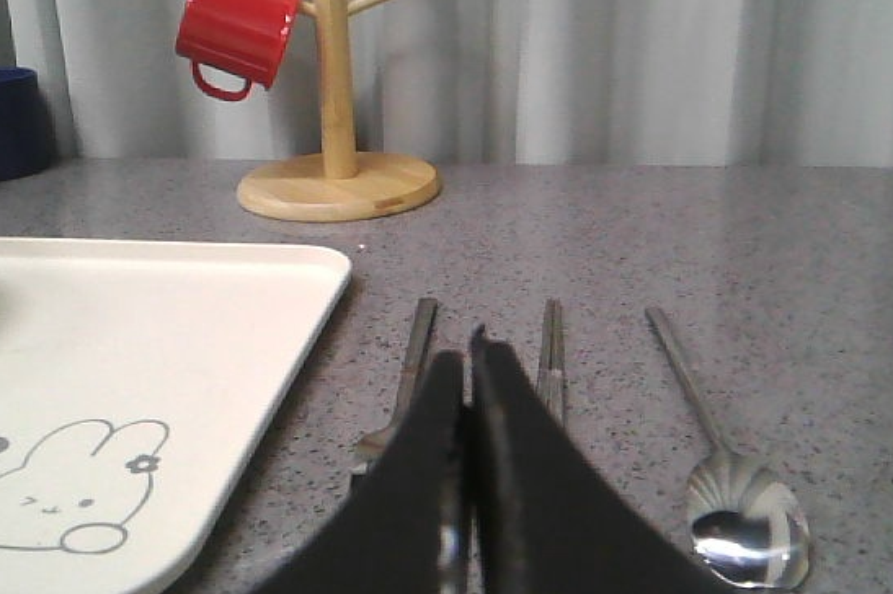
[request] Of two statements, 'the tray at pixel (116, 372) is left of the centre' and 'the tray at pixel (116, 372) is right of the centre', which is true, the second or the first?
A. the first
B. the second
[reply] A. the first
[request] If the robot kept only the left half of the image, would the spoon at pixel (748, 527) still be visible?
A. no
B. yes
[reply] A. no
